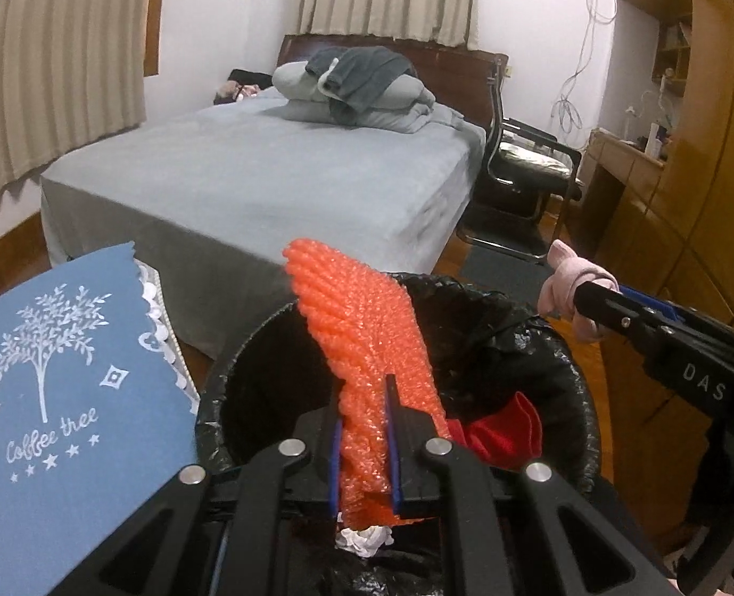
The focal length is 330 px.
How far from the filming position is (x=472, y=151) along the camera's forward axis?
61.40 inches

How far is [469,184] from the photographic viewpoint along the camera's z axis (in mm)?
1567

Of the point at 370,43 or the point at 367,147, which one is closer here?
the point at 367,147

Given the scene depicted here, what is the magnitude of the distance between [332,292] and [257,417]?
18.0cm

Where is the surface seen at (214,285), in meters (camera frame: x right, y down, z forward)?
(-0.322, -0.027, 0.636)

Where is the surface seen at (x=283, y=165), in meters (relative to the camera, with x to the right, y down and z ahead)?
(-0.228, -0.365, 0.823)

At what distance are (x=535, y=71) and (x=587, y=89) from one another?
41.0 cm

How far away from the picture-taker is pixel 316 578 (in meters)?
0.126

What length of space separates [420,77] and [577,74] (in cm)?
117.2

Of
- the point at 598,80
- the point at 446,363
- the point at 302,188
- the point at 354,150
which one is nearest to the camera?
the point at 446,363

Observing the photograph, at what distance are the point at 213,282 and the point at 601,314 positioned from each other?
667 mm

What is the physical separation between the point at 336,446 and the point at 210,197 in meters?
0.703

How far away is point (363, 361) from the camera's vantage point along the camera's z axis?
0.383ft

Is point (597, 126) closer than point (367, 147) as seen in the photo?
No

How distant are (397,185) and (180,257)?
54.4 centimetres

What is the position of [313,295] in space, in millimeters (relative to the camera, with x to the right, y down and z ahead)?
(-24, -1, 144)

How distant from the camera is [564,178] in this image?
126.0cm

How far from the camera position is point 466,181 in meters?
1.460

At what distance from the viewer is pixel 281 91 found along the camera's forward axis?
55.44 inches

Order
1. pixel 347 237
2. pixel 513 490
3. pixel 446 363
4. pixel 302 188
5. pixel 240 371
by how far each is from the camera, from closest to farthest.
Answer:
pixel 513 490, pixel 240 371, pixel 446 363, pixel 347 237, pixel 302 188

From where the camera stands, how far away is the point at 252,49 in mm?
2224

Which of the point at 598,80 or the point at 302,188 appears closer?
the point at 302,188

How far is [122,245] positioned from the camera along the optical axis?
0.397m
